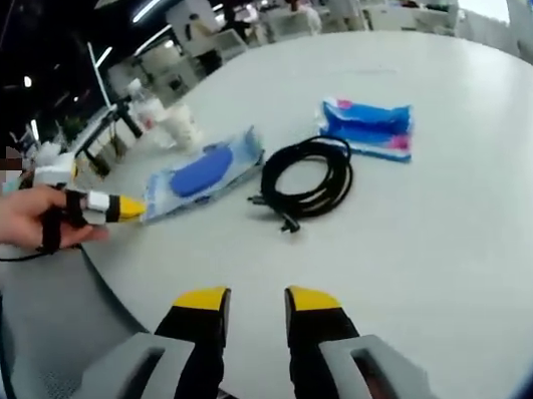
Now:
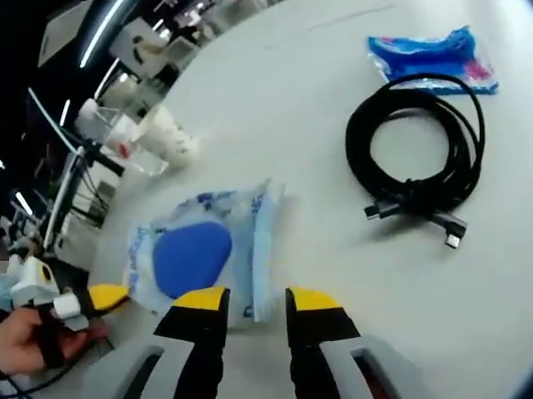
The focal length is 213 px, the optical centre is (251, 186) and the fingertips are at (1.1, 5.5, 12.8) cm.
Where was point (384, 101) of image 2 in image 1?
[304, 148]
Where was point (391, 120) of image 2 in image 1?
[305, 161]
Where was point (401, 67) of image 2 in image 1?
[337, 128]
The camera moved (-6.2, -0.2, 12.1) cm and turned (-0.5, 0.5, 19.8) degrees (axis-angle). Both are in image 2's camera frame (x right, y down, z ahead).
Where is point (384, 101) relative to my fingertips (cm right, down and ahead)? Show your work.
In image 1: (304, 148)
Lens distortion: too large to triangulate
Depth: about 13.5 cm
Right of the camera: about 10.5 cm
Down from the camera: about -6.7 cm
Offset = (right, down, depth) - fingertips = (10.5, -6.7, 13.5) - (1.1, 5.5, 12.8) = (9.4, -12.2, 0.7) cm
Is that point where the fingertips would close? no
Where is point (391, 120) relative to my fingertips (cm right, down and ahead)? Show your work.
In image 1: (305, 161)
Lens distortion: too large to triangulate
Depth: about 13.7 cm
Right of the camera: about 11.1 cm
Down from the camera: about -5.3 cm
Offset = (right, down, depth) - fingertips = (11.1, -5.3, 13.7) - (1.1, 5.5, 12.8) = (10.0, -10.8, 0.9) cm
Is that point where the fingertips would close? no
